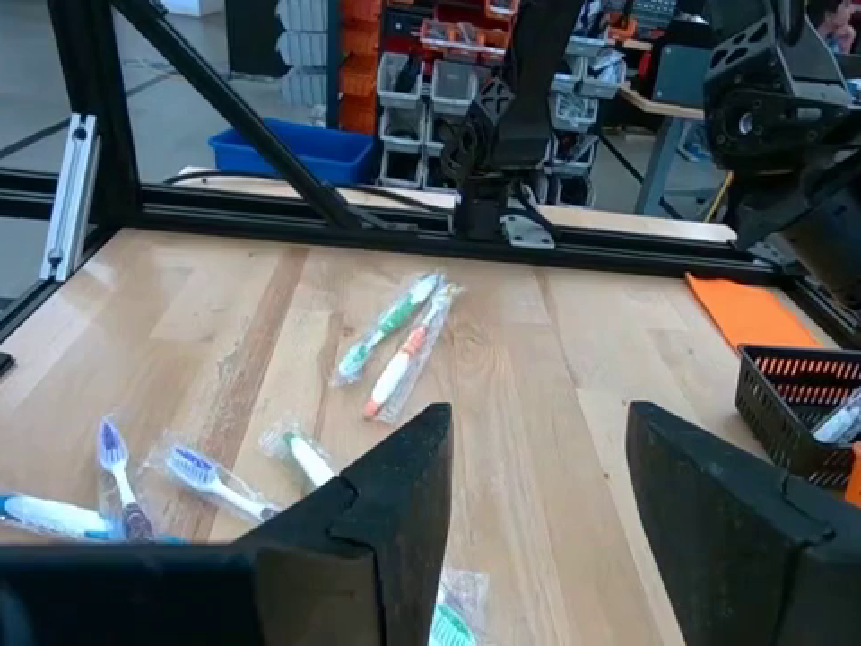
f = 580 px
Distance from the end of the fingers to the toothbrush at (110, 442), please. (Unit: centimeters) Digits only.
31.9

Does the end effector need a leftward or rightward shift to align with the black bin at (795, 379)?
right

what depth is the black bin at
(Unit: centimeters) Digits only.
46.5

